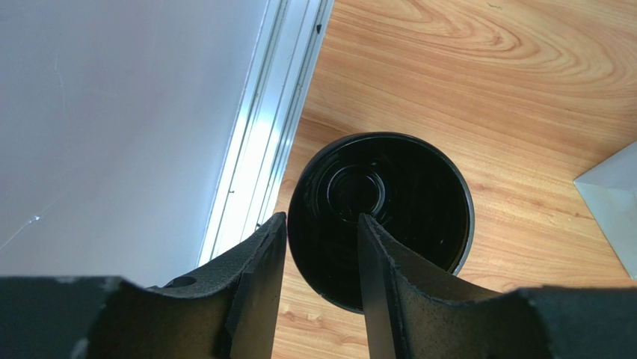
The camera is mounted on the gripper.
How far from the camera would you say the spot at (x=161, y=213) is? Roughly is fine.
210 mm

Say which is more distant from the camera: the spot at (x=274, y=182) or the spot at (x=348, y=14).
the spot at (x=274, y=182)

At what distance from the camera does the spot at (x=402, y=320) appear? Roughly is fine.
67 mm

